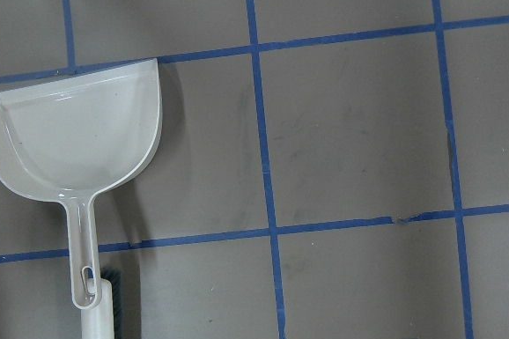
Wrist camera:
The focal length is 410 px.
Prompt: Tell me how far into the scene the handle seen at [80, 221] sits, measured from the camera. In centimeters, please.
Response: 47.0 centimeters

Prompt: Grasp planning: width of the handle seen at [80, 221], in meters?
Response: 0.032 meters

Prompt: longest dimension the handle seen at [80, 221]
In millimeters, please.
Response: 124 millimeters

